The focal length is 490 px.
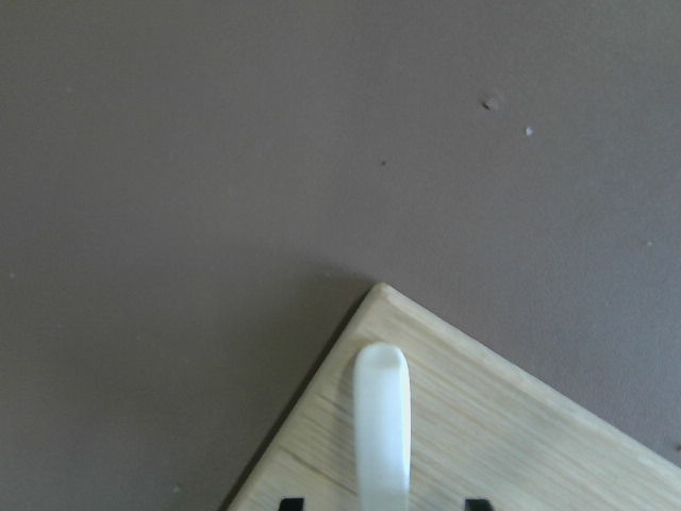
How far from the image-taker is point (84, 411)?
18.9 cm

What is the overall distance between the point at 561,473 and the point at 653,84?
0.432 feet

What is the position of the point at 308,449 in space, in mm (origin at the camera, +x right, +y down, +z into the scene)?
(-11, 66, 165)

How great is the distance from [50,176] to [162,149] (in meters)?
0.043

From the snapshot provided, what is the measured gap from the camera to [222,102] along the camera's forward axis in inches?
6.77

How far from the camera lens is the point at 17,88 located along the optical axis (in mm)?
176

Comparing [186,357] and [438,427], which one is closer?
[438,427]

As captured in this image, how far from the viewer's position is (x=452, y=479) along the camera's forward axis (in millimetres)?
163

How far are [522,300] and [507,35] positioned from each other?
9.0 centimetres

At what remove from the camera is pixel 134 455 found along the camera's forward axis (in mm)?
189

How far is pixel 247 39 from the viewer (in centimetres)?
16.9

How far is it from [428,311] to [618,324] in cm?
6.7

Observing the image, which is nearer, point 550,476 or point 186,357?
point 550,476

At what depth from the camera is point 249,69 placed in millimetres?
170

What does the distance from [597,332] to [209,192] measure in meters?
0.146

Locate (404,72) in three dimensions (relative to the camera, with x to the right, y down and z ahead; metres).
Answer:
(0.021, -0.061, 0.167)

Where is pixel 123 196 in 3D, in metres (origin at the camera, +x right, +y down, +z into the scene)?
(-0.079, -0.021, 0.178)

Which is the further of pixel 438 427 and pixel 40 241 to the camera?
pixel 40 241

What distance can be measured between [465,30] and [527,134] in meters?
0.040

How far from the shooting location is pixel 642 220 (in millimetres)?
167

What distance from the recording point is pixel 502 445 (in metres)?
0.161
